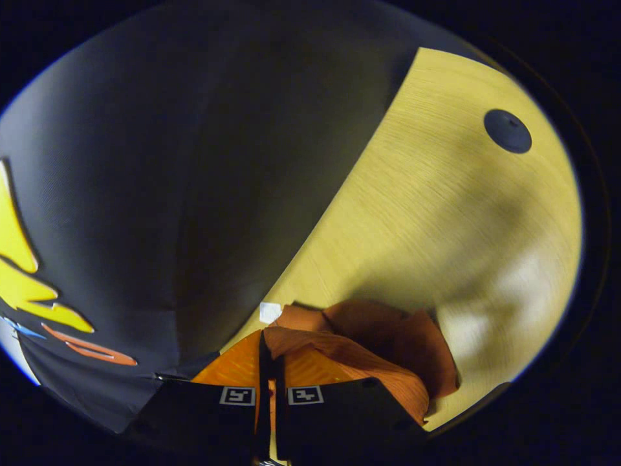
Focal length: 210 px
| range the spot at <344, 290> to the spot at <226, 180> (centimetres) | 21.1 |
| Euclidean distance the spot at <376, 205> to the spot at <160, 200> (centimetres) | 22.4 |
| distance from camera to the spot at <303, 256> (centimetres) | 32.8 |
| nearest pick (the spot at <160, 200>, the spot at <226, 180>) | spot at <160, 200> |
